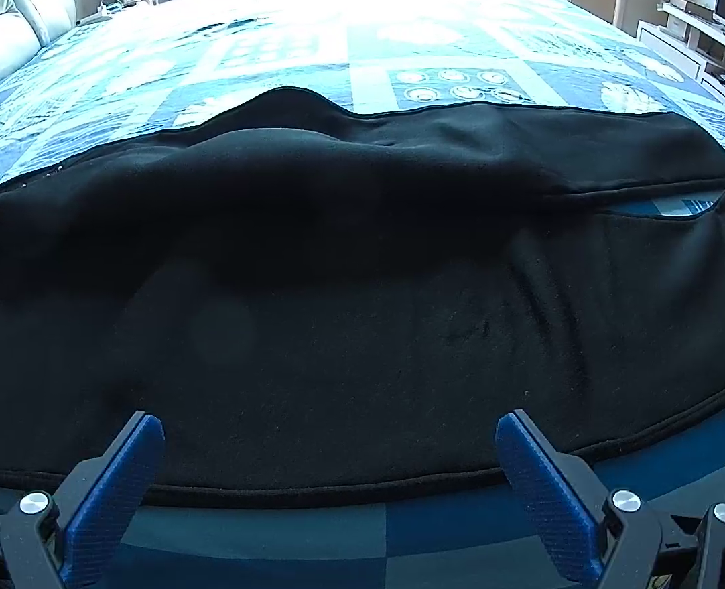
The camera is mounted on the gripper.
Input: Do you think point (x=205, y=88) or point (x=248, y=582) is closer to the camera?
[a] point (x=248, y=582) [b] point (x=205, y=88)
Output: [a] point (x=248, y=582)
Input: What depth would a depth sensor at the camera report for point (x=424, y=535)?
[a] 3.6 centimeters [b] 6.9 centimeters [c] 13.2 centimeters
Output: [c] 13.2 centimeters
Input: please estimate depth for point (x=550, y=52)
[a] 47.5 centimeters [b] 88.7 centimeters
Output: [a] 47.5 centimeters
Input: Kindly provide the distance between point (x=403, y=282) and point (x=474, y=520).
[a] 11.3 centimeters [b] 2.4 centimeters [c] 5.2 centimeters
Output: [a] 11.3 centimeters
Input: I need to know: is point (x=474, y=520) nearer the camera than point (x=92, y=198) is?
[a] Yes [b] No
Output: [a] Yes
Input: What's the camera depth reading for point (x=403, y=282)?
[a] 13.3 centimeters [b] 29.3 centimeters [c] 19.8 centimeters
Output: [c] 19.8 centimeters
